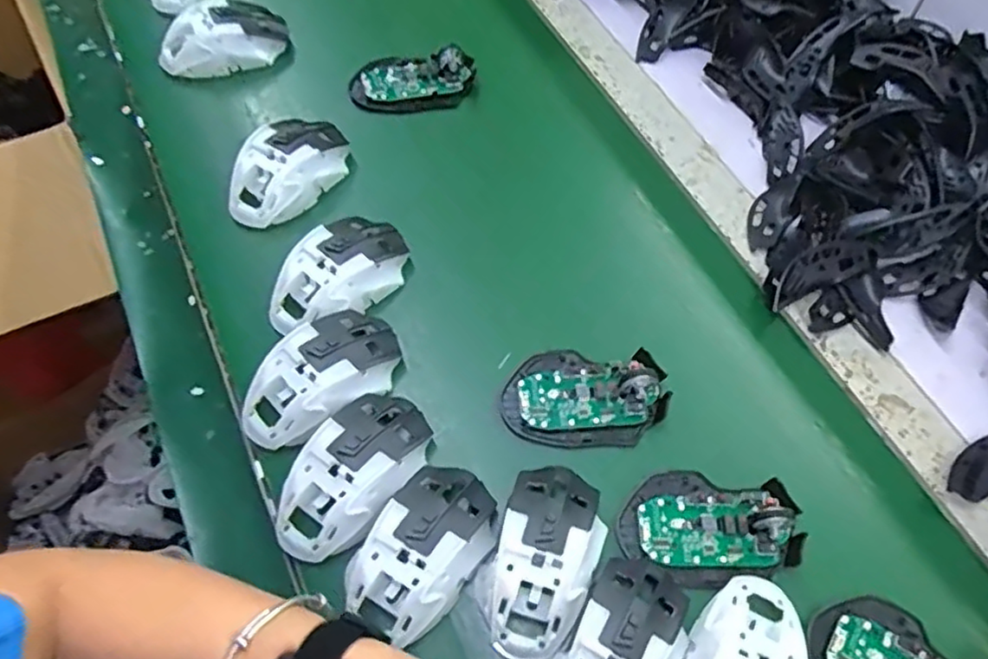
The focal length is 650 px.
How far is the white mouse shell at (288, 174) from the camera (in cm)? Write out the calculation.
Endpoints: (231, 174), (348, 174)
Physical span ≈ 10.0 cm
Span in pixels = 348 - 231 = 117 px
Depth = focal length × physical span / span in pixels = 650 × 10.0 / 117 = 55.6 cm
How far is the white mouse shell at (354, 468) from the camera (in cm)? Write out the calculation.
Endpoints: (408, 400), (284, 551)
Physical span ≈ 12.7 cm
Span in pixels = √((408 - 284)² + (551 - 400)²) = 195 px
Depth = focal length × physical span / span in pixels = 650 × 12.7 / 195 = 42.3 cm
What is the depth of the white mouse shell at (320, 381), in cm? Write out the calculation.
Endpoints: (241, 422), (392, 329)
Physical span ≈ 12.4 cm
Span in pixels = √((392 - 241)² + (422 - 329)²) = 177 px
Depth = focal length × physical span / span in pixels = 650 × 12.4 / 177 = 45.5 cm
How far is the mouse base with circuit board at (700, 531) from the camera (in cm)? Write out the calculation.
Endpoints: (617, 523), (806, 539)
Physical span ≈ 12.4 cm
Span in pixels = √((806 - 617)² + (539 - 523)²) = 190 px
Depth = focal length × physical span / span in pixels = 650 × 12.4 / 190 = 42.4 cm
